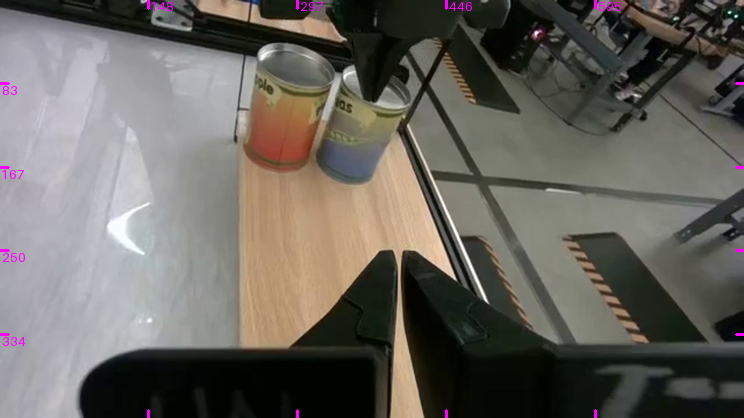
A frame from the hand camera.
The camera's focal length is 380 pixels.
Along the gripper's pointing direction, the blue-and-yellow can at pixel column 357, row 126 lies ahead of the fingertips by 25.3 cm.
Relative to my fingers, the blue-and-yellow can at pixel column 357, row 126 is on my left.
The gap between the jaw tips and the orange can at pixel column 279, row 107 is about 24.7 cm.
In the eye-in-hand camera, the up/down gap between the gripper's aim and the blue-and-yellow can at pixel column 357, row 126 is 0.4 cm up.
